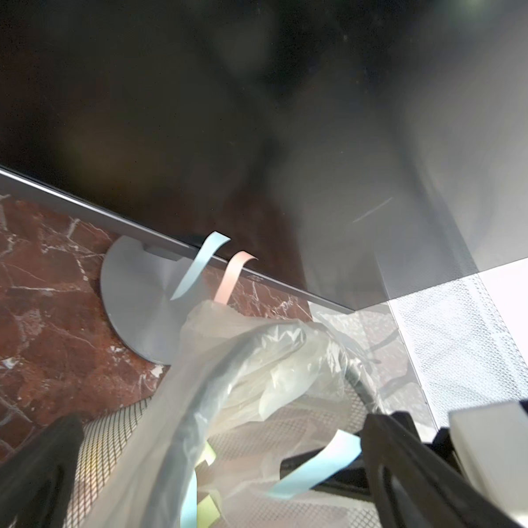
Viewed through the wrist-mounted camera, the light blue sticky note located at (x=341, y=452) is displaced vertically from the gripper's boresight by 8.1 centimeters down.
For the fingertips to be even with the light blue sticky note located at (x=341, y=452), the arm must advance 4.4 centimeters.
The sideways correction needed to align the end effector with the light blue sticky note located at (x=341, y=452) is 7.0 centimeters right.
